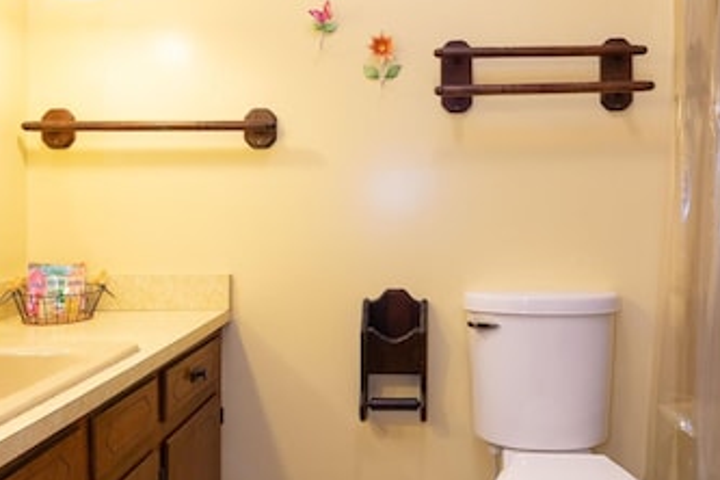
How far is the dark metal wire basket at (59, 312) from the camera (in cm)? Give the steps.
Endpoints: (0, 301), (101, 300)
Actual span ≈ 26.9 cm
Span in the image = √((101 − 0)² + (301 − 300)²) = 101 px
Focal length ≈ 560 px
Depth = focal length × actual span / span in the image = 560 × 26.9 / 101 = 149.1 cm
